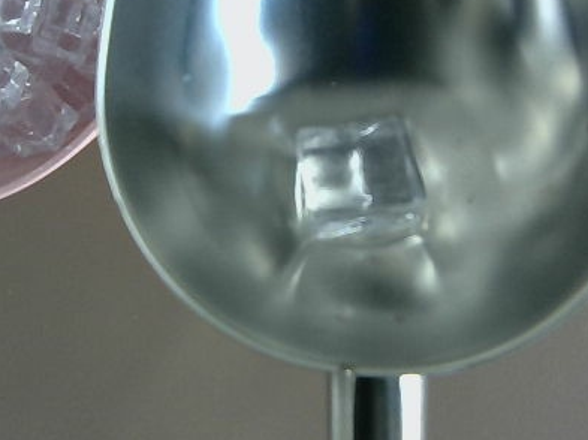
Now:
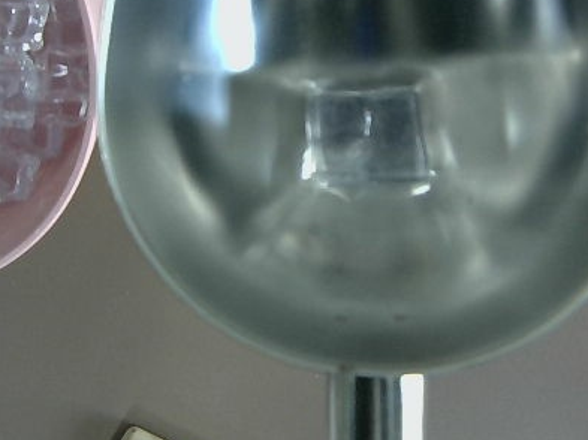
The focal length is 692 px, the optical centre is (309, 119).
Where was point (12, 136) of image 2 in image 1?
[59, 75]
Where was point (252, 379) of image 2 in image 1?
out of view
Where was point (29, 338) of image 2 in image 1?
[8, 369]
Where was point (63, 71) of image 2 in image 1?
hidden
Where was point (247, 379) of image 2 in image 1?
out of view
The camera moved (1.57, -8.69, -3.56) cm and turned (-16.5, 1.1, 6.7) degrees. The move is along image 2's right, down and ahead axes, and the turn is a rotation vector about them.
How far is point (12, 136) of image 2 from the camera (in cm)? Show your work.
Match in image 1: (59, 75)
Lens distortion: small
With the camera's turn undone = (59, 75) rotated by (16.5, -1.1, -6.7) degrees = (13, -102)
Parallax in y = -102 - 136 = -238 px
Pixels from centre = -102 - 119 = -221 px
Depth = (focal length · move down - pixels from centre · move ahead) / parallax = (692 · (-8.69) - (-221) · (-3.56)) / (-238) = (-6013.48 - 786.76) / (-238) = -6800.24 / (-238) = 28.6 cm
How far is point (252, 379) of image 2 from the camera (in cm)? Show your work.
Match in image 1: out of view, so can't triangulate
Depth by eye ≈ 39.1 cm
